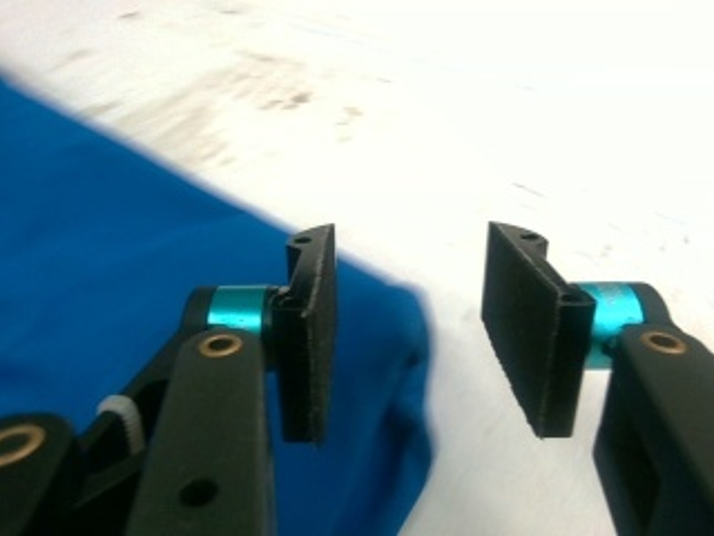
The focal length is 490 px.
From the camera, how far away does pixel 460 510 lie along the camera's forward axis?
0.433ft

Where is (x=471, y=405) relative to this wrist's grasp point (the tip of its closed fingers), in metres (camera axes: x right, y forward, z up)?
(0.025, 0.037, -0.036)

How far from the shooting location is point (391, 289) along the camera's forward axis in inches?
6.78

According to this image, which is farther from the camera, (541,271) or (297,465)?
(297,465)

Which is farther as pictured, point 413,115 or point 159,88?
point 159,88

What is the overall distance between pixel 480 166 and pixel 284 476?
0.494 feet

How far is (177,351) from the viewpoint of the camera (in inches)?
3.02

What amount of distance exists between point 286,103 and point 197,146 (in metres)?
0.052

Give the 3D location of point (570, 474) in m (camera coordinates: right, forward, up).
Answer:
(0.060, 0.135, -0.058)

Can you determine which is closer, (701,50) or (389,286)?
(389,286)

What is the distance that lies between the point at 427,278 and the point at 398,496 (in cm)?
7.7

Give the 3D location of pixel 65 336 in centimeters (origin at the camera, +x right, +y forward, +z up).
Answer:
(-10.6, 17.7, -2.5)

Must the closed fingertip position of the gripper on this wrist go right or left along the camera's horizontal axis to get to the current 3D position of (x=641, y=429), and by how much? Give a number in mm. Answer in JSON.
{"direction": "right", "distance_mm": 26}

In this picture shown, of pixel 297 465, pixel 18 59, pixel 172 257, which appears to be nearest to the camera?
pixel 297 465

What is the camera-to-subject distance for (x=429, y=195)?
206 millimetres

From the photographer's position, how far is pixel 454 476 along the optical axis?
137 mm

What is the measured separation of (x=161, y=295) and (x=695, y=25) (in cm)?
30.8

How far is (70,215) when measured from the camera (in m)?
0.214

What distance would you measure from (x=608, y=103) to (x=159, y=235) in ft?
0.703

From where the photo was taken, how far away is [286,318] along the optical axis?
0.259 ft

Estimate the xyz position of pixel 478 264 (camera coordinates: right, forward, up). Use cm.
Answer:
(4.6, 18.1, 0.1)

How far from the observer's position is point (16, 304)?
189mm

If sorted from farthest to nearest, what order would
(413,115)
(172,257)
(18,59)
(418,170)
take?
(18,59), (413,115), (418,170), (172,257)

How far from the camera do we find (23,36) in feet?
1.119

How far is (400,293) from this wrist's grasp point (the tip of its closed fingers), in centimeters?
5.9

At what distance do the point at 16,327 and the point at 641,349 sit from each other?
0.204m

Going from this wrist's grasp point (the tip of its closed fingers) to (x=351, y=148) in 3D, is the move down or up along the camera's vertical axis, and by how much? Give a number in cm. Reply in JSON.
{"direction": "up", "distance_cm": 6.3}
